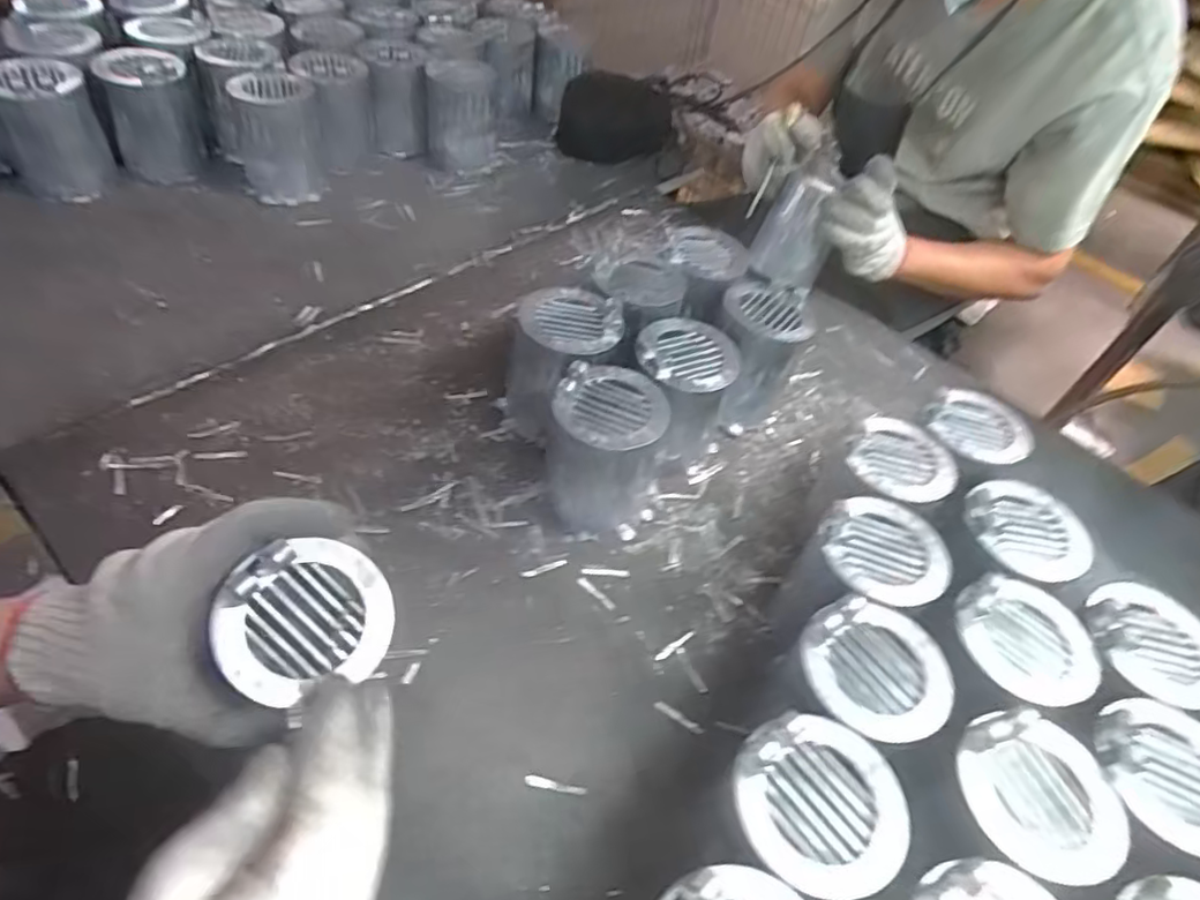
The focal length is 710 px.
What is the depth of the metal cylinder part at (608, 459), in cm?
57.6
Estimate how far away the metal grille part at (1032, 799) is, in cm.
39.0
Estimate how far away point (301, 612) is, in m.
0.36
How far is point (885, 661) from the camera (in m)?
0.41
